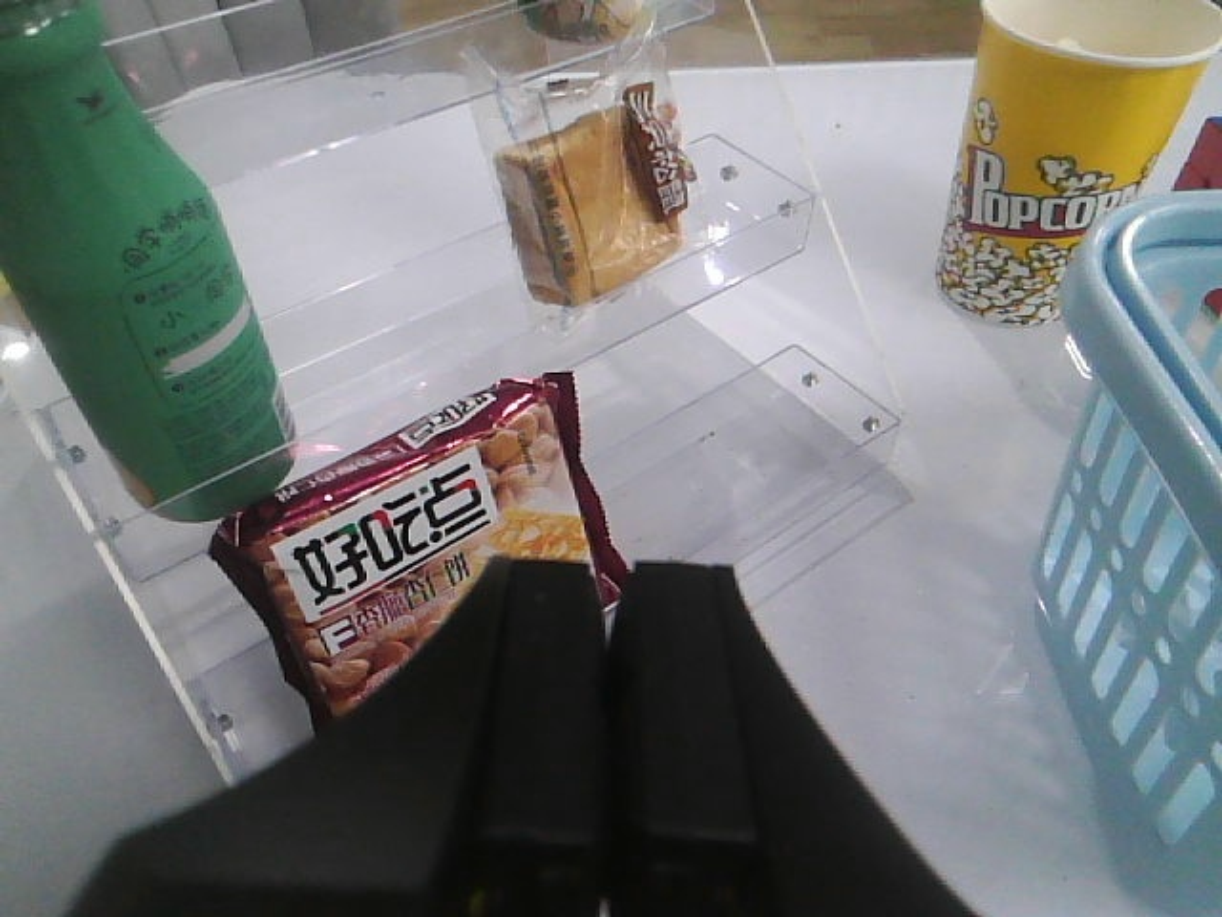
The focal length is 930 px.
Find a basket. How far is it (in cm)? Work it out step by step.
Location: (1131, 553)
Endpoints: (1128, 207), (1128, 824)
Size in the image = 824 − 207 = 617 px
Physical size ≈ 23.3 cm
Distance from the camera = focal length × physical size ÷ size in the image = 930 × 23.3 ÷ 617 = 35.1 cm
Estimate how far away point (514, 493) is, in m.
0.363
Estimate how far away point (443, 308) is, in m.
0.605
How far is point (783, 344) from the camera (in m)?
0.574
